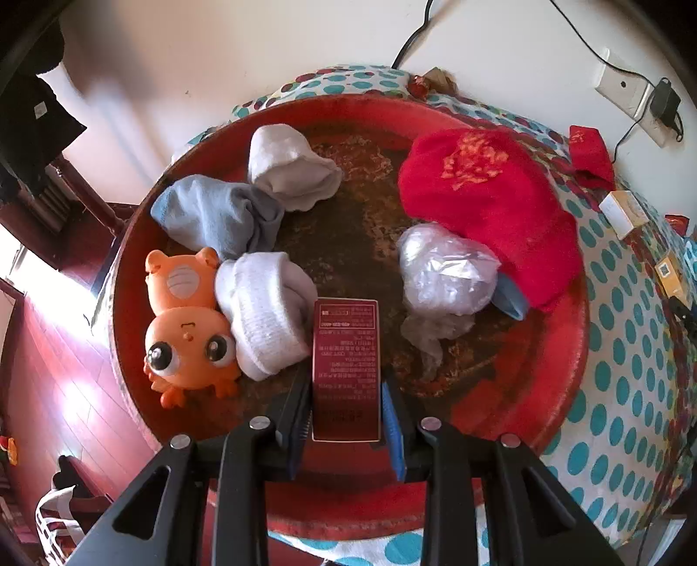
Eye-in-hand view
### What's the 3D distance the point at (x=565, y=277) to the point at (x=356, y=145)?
about 20.9 cm

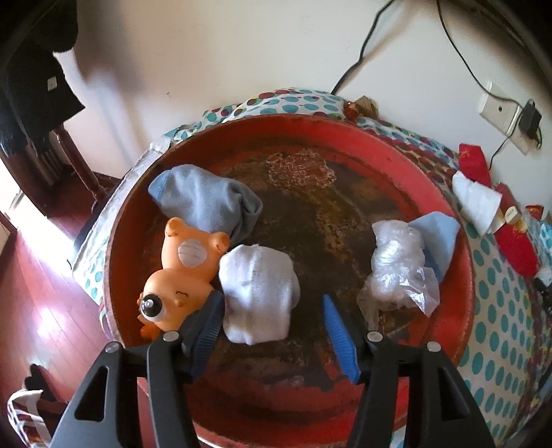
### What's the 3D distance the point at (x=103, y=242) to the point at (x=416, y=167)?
about 55.6 cm

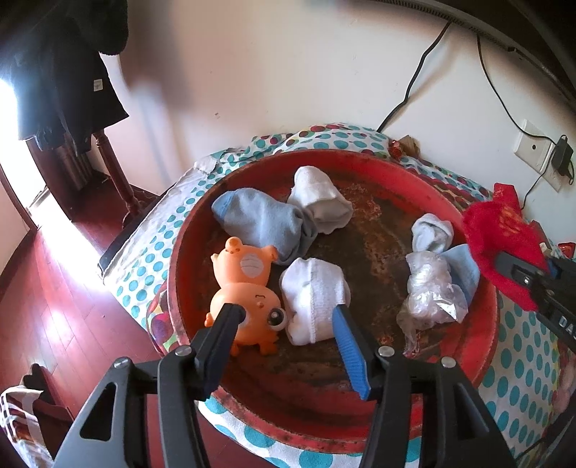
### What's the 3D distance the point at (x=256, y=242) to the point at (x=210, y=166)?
about 47.5 cm

